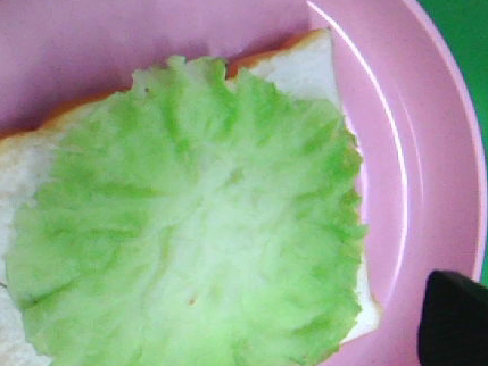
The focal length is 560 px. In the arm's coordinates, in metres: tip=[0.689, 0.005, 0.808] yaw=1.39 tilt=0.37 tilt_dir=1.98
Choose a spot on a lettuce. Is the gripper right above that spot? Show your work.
Lettuce: at (187, 272)
Where the gripper would land: (140, 246)
Offset right in the picture ~ 0.015 m
Offset up in the picture ~ -0.009 m
Picture right, in the arm's axes = (cos(yaw), sin(yaw)) = (cos(1.39), sin(1.39)) = (0.180, 0.984)
Picture up, in the arm's axes = (-sin(yaw), cos(yaw)) = (-0.984, 0.180)
Move = offset right * picture right + offset up * picture up = 0.015 * (0.180, 0.984) + (-0.009) * (-0.984, 0.180) = (0.012, 0.013) m
Goal = tip + move = (0.689, 0.005) + (0.012, 0.013) = (0.701, 0.018) m
Distance to move = sqrt(0.012**2 + 0.013**2) = 0.018 m
Lined up (within 0.02 m)? 0.018 < 0.02, so yes
